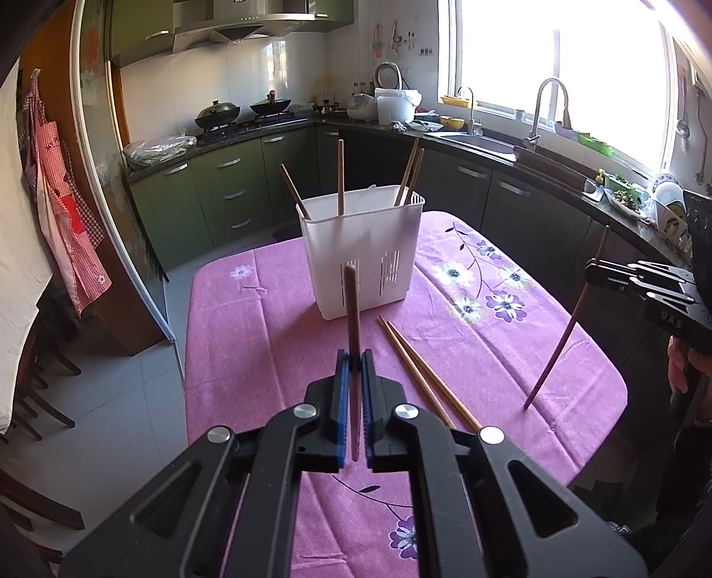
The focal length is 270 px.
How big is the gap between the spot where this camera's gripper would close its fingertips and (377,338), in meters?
0.229

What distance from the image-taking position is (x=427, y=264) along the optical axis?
1.536 feet

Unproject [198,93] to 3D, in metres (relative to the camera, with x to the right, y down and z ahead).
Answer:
(-1.120, -1.439, 1.358)

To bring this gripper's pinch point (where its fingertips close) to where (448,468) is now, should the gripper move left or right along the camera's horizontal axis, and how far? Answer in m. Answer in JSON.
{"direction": "right", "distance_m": 0.022}

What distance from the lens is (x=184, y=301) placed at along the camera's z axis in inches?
57.07

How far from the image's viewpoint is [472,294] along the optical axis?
0.410 meters

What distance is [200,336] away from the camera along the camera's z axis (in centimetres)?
35.8

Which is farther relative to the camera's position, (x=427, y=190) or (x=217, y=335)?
(x=427, y=190)

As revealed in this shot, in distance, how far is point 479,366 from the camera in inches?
12.32

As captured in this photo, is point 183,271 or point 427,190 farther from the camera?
point 183,271

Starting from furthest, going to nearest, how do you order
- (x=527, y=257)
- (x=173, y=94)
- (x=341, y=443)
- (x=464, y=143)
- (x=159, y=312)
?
(x=173, y=94) > (x=159, y=312) > (x=464, y=143) > (x=527, y=257) > (x=341, y=443)

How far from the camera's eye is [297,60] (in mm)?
1638

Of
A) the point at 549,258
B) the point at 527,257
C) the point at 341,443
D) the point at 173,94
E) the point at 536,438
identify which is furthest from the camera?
the point at 173,94

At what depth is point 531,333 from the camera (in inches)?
13.52

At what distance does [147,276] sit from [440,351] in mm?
1463

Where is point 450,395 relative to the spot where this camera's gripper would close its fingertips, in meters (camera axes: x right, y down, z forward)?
(0.111, 0.084, 0.153)

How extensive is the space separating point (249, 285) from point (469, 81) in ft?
5.833

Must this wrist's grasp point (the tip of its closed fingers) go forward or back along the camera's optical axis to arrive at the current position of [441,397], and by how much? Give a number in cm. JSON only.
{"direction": "forward", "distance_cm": 15.5}

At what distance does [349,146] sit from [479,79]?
0.954 m

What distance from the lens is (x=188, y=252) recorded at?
1.597 metres

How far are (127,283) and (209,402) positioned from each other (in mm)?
1038

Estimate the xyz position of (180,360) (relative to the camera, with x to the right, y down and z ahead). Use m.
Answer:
(-0.862, 0.344, 1.143)

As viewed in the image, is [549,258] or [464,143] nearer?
[549,258]

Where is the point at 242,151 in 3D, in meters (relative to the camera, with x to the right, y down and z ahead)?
(-0.684, -0.866, 1.439)

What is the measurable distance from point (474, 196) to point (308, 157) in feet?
4.054

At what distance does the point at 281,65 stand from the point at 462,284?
90.37 inches

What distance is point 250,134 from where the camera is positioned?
1404 millimetres
